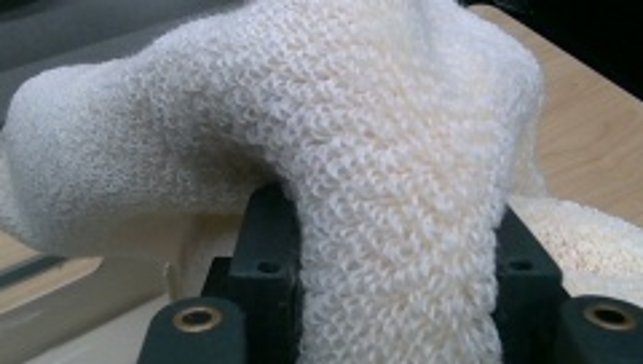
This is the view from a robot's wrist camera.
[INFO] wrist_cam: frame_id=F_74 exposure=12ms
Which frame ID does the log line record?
The log line records frame ID F_74.

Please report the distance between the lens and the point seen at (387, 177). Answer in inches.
3.2

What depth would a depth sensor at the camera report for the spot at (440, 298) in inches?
3.1

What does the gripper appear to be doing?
Gripping or handling terry fabric

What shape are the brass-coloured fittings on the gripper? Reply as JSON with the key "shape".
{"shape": "round"}

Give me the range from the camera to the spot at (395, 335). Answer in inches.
3.0

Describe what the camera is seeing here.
A cream-white, looped terry fabric is bunched up close to the camera, with part of it between two dark gripper jaws. The jaws have round, brass-coloured fittings on them. A light wood-like surface is visible behind, along with some dark areas at the top.

